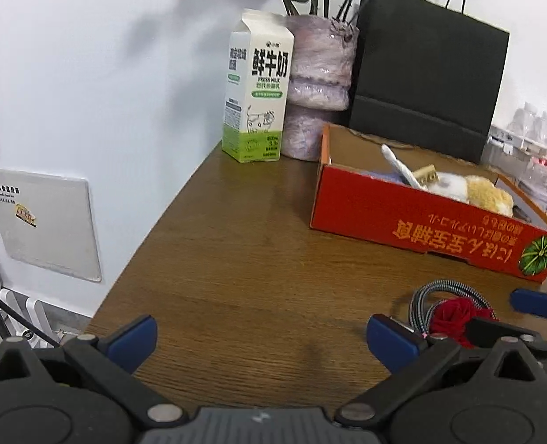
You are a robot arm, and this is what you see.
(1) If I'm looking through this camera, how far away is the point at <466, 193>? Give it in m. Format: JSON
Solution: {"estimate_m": 0.368}
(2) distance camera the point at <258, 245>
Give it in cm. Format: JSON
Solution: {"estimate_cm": 29.9}
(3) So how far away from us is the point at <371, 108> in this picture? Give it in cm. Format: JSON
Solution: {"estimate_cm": 48.2}
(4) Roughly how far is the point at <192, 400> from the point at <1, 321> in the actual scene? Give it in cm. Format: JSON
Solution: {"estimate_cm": 60.0}
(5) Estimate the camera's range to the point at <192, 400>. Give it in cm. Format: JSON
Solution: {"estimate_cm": 15.5}
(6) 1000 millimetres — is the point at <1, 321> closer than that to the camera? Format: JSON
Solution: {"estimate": true}
